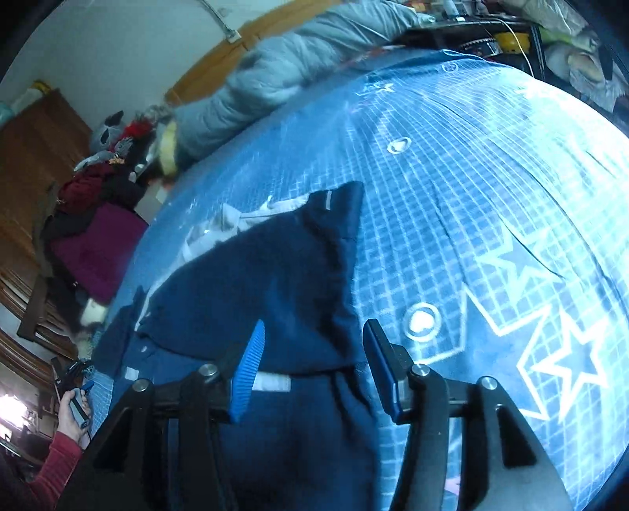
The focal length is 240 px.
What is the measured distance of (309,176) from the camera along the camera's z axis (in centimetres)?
39.8

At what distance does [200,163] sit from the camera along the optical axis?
3.476ft

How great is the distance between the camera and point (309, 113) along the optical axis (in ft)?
1.776

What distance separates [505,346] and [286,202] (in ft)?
1.168

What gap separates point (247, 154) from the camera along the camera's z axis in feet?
2.034

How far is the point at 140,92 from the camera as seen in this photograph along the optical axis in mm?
1139

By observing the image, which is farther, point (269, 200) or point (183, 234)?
point (183, 234)

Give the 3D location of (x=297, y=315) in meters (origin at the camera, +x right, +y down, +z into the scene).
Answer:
(-0.016, 0.047, 0.235)

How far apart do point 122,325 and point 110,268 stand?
783 millimetres

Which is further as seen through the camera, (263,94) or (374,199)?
(263,94)

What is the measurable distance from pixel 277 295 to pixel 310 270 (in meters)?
0.045

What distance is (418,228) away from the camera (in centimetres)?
23.5

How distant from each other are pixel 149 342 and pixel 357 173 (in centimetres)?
45.0

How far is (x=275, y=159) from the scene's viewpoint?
20.43 inches

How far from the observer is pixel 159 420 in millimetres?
58

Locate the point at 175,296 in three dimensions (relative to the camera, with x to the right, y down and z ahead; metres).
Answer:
(-0.236, 0.050, 0.368)

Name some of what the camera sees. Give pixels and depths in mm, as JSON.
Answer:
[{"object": "dark navy garment", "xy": [267, 283], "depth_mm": 278}, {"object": "blue grid-and-star bedspread", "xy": [491, 189], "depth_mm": 197}, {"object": "blue bedsheet", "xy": [491, 165], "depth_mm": 205}]

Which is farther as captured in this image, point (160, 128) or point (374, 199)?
point (160, 128)
